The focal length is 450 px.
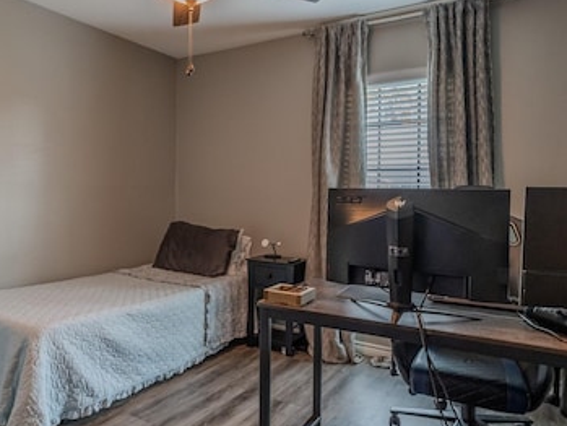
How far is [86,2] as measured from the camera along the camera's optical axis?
10.2 feet

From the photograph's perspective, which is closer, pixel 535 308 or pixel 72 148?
pixel 535 308

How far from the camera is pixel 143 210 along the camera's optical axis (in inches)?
163

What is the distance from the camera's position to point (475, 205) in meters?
1.68

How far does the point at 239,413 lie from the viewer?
99.7 inches

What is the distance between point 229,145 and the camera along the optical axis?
426cm

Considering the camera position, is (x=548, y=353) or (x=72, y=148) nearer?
(x=548, y=353)

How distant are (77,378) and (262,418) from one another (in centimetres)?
105

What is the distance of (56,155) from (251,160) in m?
1.70

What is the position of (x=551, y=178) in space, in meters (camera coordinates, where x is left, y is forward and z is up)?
(-1.71, 3.23, 0.22)

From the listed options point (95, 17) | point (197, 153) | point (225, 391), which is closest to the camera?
point (225, 391)

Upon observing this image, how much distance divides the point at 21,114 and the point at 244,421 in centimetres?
260

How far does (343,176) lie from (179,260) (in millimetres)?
1556

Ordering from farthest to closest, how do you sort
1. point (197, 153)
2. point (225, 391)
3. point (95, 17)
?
point (197, 153) → point (95, 17) → point (225, 391)

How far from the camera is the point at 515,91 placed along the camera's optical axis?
10.9ft

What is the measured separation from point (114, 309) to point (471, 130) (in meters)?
2.63

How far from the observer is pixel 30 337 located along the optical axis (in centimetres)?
201

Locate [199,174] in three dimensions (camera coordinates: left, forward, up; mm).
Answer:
(877, 4429, 375)

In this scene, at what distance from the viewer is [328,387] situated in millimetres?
2983

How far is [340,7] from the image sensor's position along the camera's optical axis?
346 centimetres

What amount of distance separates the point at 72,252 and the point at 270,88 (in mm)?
2231

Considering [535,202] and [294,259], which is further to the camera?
[294,259]

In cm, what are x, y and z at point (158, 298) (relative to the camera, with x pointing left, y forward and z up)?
(85, 287, -57)
